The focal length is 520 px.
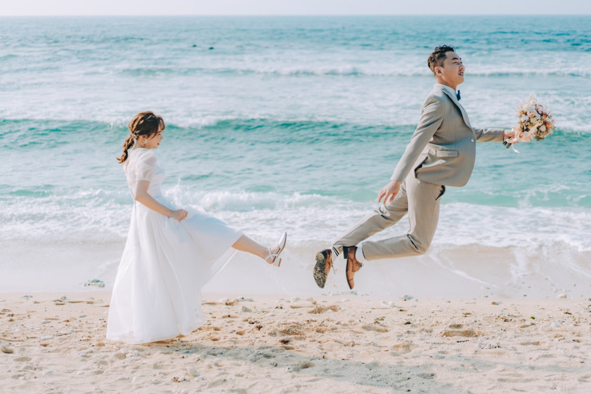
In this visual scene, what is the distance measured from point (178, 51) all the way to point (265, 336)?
29.1 m

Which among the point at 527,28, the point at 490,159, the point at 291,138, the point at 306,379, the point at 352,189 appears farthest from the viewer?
the point at 527,28

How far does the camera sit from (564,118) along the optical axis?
15969 millimetres

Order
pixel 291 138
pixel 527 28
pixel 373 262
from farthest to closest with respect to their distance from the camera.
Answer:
pixel 527 28
pixel 291 138
pixel 373 262

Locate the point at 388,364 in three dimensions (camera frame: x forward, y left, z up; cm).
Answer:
(364, -66, -118)

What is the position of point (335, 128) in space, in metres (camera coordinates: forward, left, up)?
(15.67, -1.20, 2.09)

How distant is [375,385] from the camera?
10.9 ft

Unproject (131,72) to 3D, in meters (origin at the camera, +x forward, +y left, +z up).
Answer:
(23.55, 7.50, 5.70)

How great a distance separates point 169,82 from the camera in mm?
21734

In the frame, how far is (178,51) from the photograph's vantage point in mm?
30562

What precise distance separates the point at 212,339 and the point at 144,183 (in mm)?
1383

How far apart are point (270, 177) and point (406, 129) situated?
18.9ft

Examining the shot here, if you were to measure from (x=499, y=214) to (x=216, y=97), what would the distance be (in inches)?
509

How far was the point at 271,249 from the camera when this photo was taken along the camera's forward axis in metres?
4.30

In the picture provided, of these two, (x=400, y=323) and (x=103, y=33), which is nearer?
(x=400, y=323)

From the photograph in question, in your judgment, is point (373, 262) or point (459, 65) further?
point (373, 262)

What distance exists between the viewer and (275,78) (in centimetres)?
2355

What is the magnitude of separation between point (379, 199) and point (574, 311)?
249 cm

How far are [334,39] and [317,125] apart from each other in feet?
95.6

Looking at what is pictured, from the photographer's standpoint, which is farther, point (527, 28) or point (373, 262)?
point (527, 28)

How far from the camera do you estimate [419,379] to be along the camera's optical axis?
340cm

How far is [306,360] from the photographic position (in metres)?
3.70

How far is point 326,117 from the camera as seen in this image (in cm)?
1658
